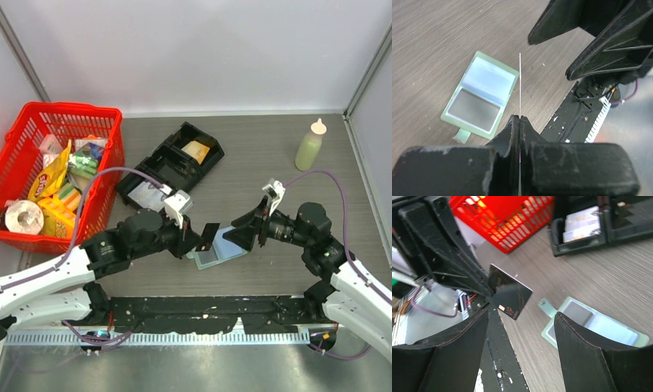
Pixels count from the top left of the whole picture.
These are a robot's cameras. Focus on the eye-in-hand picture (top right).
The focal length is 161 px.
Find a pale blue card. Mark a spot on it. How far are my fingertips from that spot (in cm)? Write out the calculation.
Where the fingertips would meet: at (519, 118), depth ≈ 14.9 cm
Pale blue card: at (492, 79), depth ≈ 33.6 cm
Forward = object depth − fingertip depth = 33.6 − 14.9 = 18.7 cm
Right of the fingertips ≈ -6.1 cm
Down from the fingertips ≈ -5.8 cm
Straight-line distance = √(forward² + right² + down²) = √(18.7² + (-6.1)² + (-5.8)²) = 20.5 cm
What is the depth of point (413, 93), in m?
0.28
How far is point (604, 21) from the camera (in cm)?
17.7
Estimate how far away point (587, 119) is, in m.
0.41
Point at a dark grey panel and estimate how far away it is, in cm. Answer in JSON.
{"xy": [474, 112], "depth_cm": 30.9}
